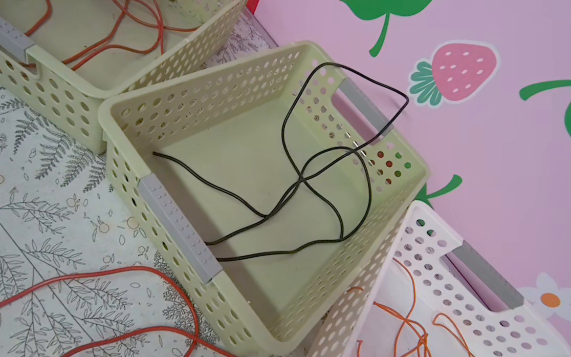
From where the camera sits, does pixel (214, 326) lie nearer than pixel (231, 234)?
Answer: Yep
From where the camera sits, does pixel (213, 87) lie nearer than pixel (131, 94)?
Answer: Nope
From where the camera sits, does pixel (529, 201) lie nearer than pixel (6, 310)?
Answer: Nope
